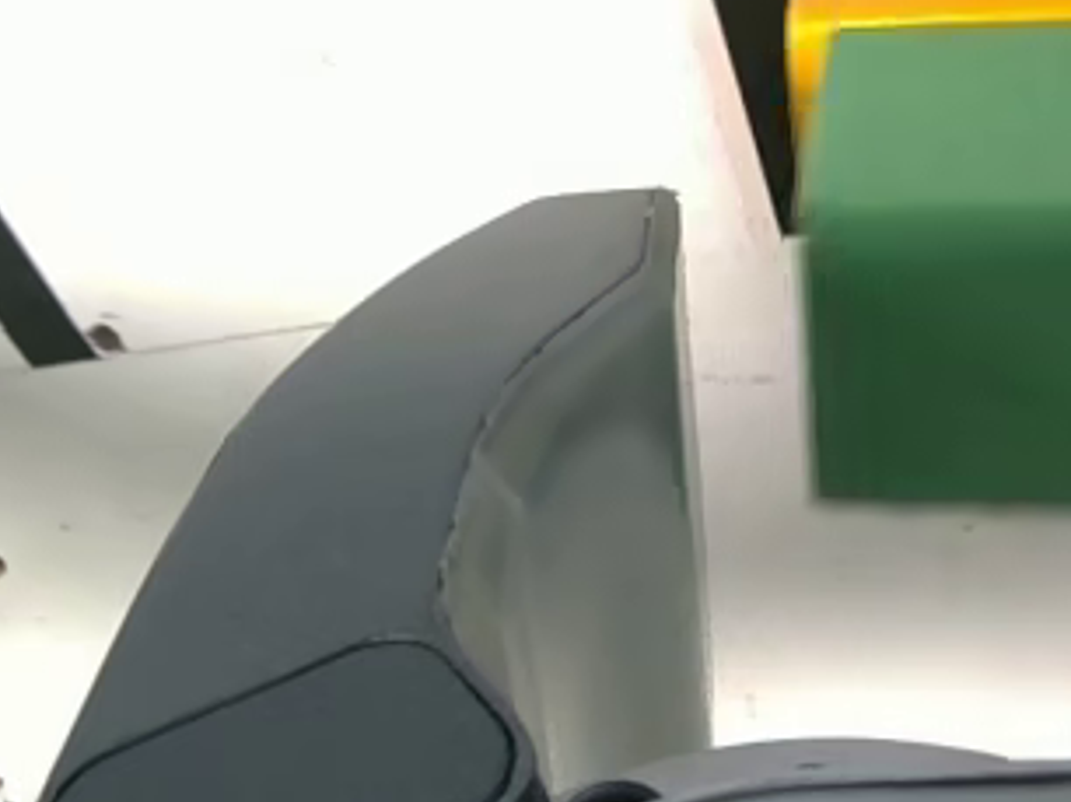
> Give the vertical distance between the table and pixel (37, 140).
About 0.0 cm.
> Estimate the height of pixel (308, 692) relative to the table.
About 18.8 cm.
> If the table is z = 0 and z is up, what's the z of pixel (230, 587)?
About 18.1 cm.
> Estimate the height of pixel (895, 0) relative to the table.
About 7.6 cm.
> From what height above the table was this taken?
About 23.1 cm.
